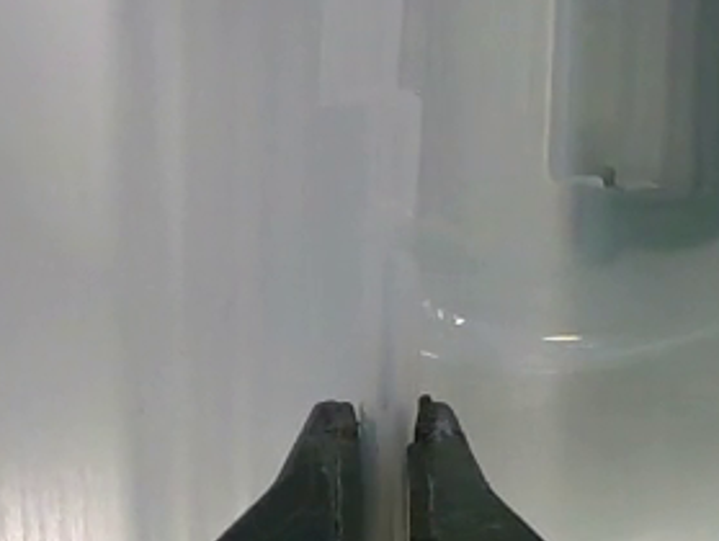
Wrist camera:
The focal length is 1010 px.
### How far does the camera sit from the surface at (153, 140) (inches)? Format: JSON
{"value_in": 8.3}

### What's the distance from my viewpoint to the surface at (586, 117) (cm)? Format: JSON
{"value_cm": 25.1}

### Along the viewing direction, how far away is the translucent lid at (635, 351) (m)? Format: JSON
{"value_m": 0.260}

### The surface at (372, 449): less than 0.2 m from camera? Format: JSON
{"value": true}

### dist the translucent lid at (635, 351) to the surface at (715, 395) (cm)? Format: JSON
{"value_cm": 3.0}

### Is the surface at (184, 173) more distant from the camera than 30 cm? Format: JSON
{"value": false}

